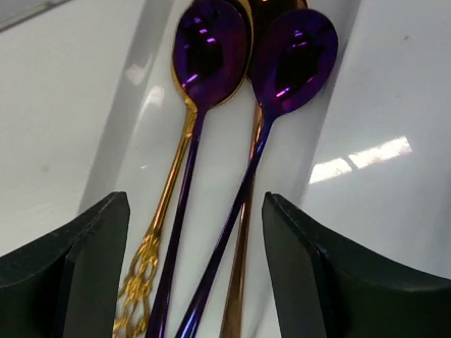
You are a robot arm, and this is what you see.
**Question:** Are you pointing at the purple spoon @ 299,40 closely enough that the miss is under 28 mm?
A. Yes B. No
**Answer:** B. No

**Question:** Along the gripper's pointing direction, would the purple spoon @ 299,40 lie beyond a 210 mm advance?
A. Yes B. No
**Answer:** B. No

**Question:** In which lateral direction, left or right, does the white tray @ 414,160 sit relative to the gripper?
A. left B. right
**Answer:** B. right

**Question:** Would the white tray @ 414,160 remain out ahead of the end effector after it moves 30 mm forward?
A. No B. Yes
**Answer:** B. Yes

